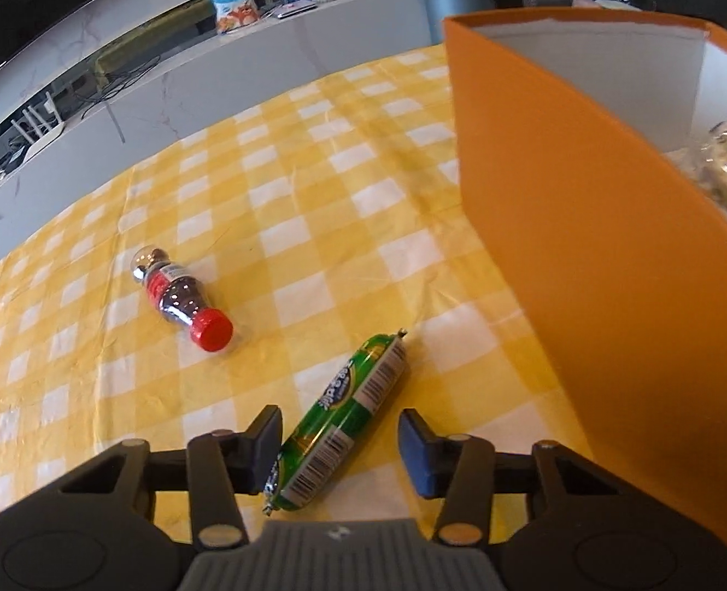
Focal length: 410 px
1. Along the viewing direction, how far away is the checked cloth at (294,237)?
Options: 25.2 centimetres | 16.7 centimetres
25.2 centimetres
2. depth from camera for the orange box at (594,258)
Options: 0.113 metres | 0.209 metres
0.113 metres
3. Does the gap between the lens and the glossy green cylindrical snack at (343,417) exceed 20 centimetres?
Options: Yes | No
No
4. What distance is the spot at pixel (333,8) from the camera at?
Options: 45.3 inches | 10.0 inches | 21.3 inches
45.3 inches
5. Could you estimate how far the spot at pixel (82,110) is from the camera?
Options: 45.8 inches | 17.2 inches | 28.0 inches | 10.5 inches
45.8 inches
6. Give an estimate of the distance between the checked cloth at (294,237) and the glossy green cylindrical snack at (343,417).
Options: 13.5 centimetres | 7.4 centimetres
13.5 centimetres
